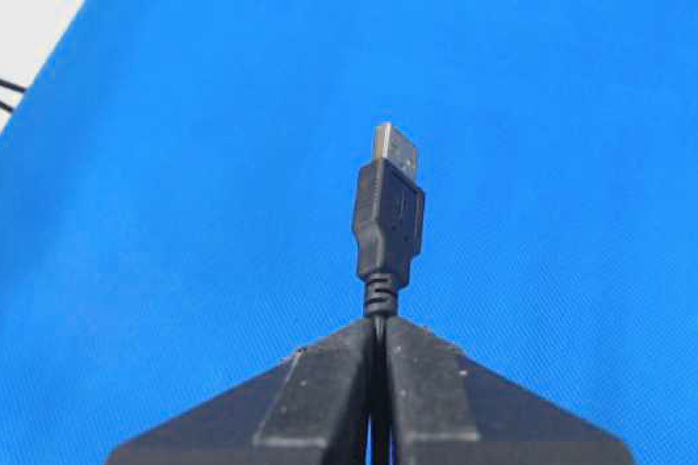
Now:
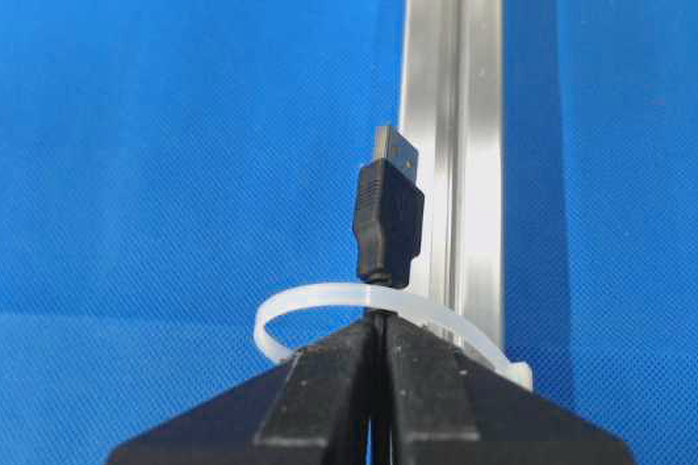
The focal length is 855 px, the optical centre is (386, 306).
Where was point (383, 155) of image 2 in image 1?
moved
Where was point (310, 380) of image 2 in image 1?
on the gripper
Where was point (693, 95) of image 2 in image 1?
out of view
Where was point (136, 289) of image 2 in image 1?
out of view
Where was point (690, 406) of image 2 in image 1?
out of view
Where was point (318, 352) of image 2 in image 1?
on the gripper
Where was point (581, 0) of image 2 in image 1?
out of view
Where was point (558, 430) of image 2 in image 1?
on the gripper
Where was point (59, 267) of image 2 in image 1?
out of view
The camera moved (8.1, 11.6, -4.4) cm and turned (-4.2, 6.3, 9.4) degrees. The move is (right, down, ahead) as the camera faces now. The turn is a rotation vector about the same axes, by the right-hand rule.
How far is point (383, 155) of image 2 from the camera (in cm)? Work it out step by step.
Match in image 1: it moved, so can't triangulate
Depth: about 16.9 cm
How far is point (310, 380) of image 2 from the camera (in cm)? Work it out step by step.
Match in image 1: it moves with the camera, so can't triangulate
Depth: about 11.0 cm
